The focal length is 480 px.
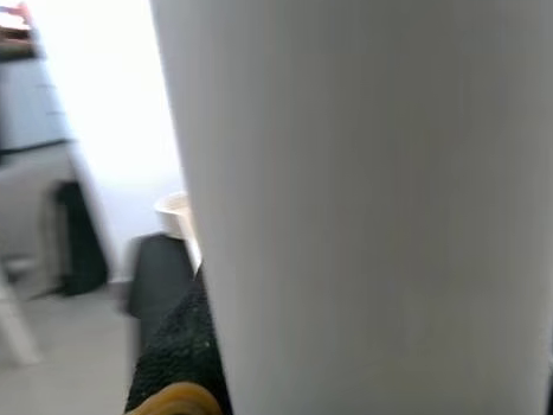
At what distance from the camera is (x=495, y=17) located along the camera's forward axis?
4.3cm

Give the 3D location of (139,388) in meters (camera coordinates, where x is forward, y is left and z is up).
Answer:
(0.067, 0.019, -0.024)

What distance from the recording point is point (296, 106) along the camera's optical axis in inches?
1.87

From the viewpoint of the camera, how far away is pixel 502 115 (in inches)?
1.81

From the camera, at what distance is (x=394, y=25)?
43 millimetres

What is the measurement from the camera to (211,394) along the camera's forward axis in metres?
0.066

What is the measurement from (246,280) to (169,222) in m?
0.449

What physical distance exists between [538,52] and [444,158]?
0.045 ft

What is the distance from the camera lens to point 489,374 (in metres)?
0.060

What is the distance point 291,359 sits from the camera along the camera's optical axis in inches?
2.40

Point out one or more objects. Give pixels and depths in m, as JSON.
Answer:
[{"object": "leg", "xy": [371, 186], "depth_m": 0.049}]

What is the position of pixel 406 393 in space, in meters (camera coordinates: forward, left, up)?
(0.060, -0.016, -0.023)

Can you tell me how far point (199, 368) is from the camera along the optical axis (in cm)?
6.7

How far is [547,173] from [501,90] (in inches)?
0.48
